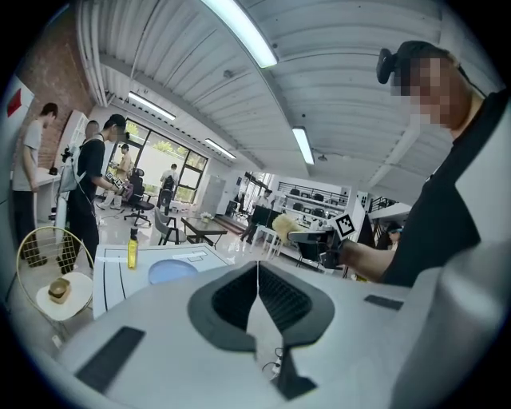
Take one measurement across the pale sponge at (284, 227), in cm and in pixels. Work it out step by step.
Real size ~ 6.6 cm
Endpoints: (277, 234), (294, 220)
Apparent size = sqrt((294 - 277)**2 + (234 - 220)**2) = 22 px
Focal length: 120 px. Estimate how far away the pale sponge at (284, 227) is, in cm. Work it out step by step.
Distance = focal length * real size / apparent size = 120 * 6.6 / 22 = 36.0 cm
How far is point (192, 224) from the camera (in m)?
1.706
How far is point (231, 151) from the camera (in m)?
3.791
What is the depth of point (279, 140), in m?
2.711
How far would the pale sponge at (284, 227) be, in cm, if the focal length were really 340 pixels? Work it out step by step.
Distance = focal length * real size / apparent size = 340 * 6.6 / 22 = 102.0 cm
